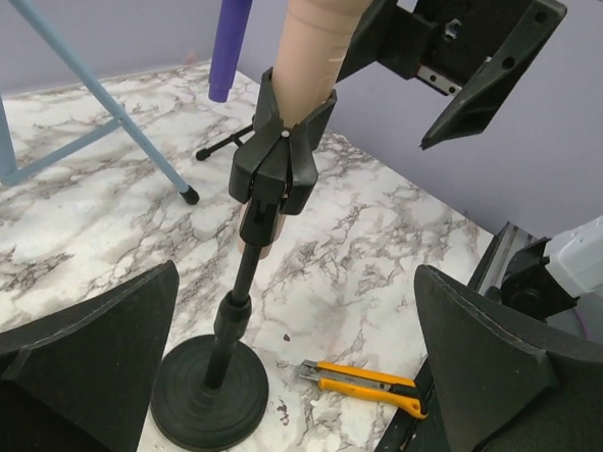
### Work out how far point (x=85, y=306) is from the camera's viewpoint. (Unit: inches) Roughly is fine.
4

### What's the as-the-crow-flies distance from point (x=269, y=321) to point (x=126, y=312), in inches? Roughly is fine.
14

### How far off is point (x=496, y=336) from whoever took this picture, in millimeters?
83

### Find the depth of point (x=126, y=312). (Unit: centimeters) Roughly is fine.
11

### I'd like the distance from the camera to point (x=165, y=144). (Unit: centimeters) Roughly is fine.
65

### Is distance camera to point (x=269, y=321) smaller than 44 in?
Yes

